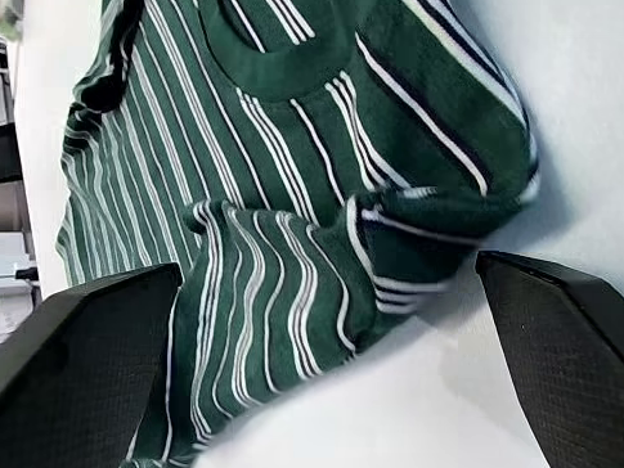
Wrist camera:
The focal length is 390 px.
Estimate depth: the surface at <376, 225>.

Maybe 91 mm.

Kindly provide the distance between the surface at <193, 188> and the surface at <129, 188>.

Just about 110 mm.

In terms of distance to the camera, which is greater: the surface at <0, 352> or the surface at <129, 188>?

The surface at <129, 188> is more distant.

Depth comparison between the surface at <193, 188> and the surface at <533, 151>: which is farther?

The surface at <193, 188> is more distant.

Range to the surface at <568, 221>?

About 94 mm.

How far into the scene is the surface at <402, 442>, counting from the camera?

It's 130 mm away.

